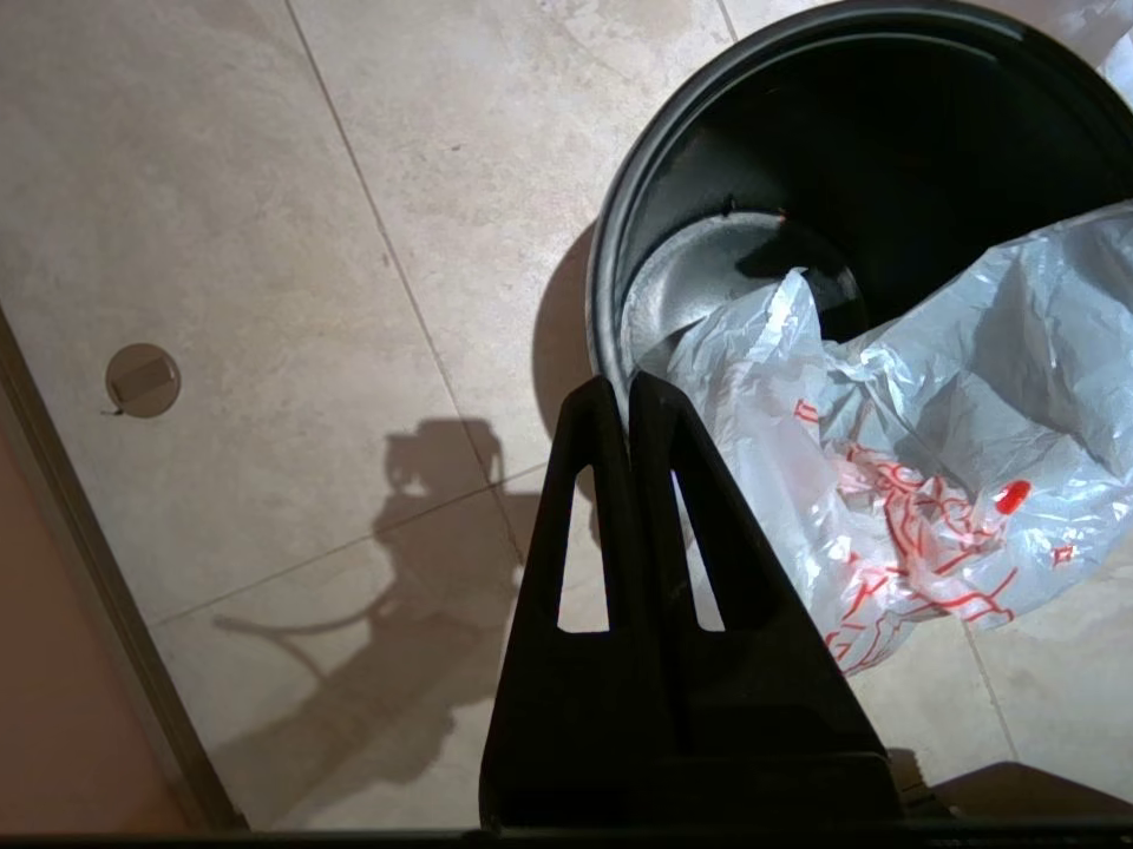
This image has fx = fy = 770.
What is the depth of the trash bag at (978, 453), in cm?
37.3
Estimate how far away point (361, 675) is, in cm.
62.5
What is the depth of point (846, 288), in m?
0.554
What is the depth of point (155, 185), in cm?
58.2
